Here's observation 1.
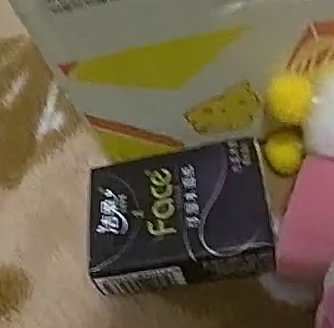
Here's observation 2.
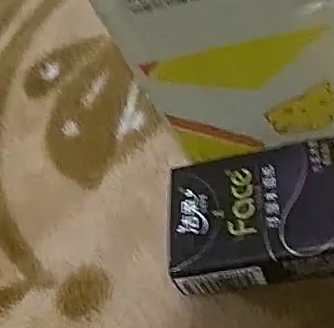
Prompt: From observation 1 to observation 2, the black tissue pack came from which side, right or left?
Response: left

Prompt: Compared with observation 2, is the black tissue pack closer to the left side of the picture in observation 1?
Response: yes

